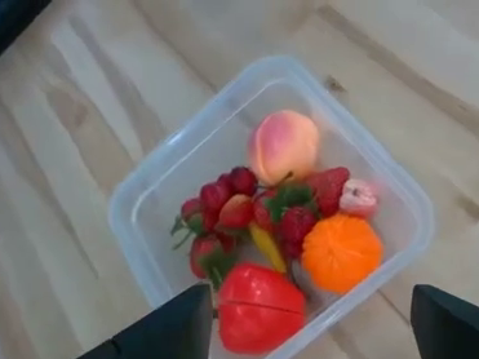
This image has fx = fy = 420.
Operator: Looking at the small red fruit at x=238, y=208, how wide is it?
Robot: My estimate is 0.023 m.
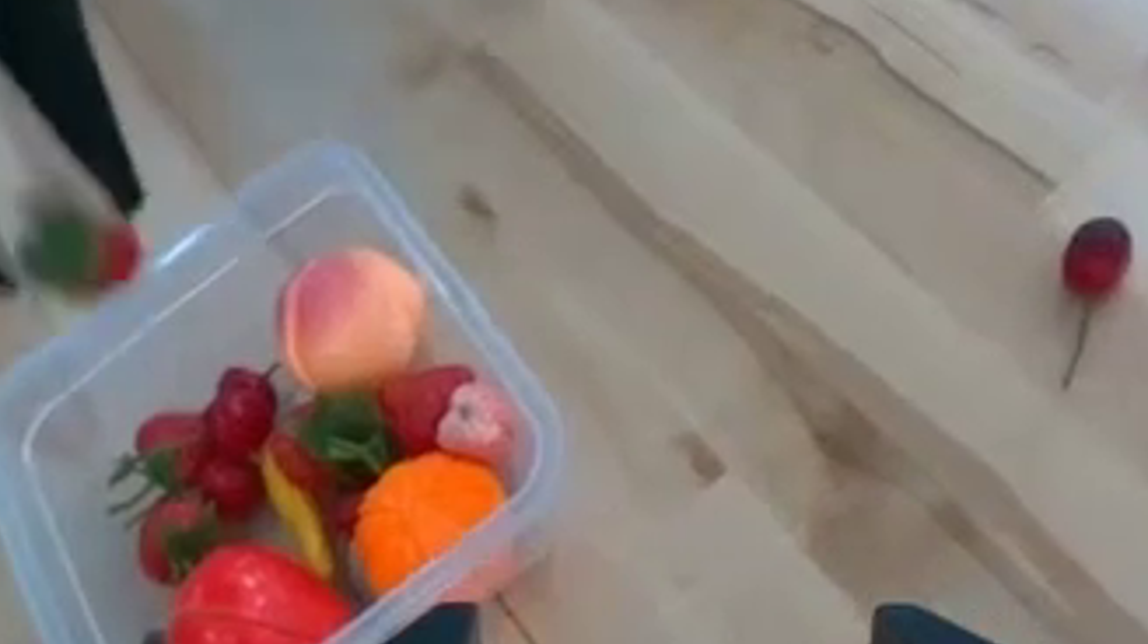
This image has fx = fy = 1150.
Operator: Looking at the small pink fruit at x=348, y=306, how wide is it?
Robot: My estimate is 0.051 m.
